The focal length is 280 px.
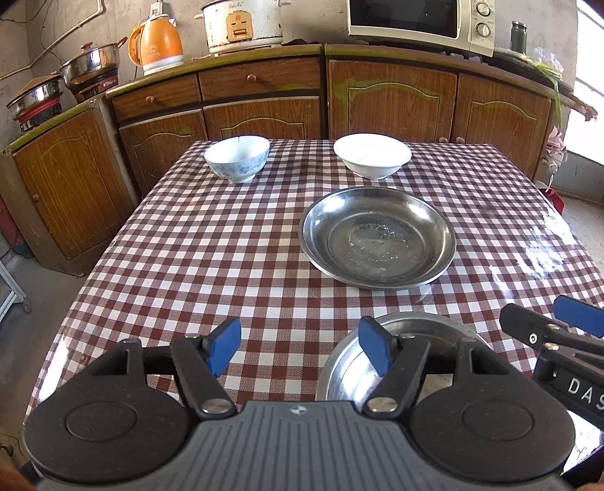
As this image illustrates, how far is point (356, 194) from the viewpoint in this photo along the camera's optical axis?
43.7 centimetres

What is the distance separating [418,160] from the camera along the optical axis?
0.571 meters

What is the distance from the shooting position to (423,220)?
1.278ft

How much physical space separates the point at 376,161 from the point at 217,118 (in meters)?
0.531

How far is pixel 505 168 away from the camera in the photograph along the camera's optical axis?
21.65 inches

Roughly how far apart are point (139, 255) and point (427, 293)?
0.417 m

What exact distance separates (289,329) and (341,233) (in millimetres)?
166

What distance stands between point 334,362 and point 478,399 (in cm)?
17.3

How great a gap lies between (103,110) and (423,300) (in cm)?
112.2

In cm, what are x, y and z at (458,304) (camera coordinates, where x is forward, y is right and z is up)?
(30.0, 19.2, -5.7)

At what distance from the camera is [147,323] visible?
308 mm

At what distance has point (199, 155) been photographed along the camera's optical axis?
0.649 m

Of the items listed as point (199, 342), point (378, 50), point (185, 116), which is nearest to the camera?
point (199, 342)

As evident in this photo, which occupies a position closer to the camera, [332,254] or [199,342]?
[199,342]

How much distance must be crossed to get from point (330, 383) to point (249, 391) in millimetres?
91

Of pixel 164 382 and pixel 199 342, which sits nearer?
pixel 199 342

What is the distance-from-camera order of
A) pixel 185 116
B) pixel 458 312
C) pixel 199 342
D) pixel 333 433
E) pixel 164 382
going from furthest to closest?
1. pixel 185 116
2. pixel 458 312
3. pixel 164 382
4. pixel 199 342
5. pixel 333 433

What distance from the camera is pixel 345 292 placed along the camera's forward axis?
13.06 inches

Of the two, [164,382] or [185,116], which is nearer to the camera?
[164,382]

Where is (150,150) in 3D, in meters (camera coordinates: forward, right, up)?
(0.865, -0.547, 0.389)

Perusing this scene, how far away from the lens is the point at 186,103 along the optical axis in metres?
0.749

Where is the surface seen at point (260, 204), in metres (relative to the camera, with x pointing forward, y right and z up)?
(0.474, -0.069, 0.091)

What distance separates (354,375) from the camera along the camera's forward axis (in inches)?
9.31
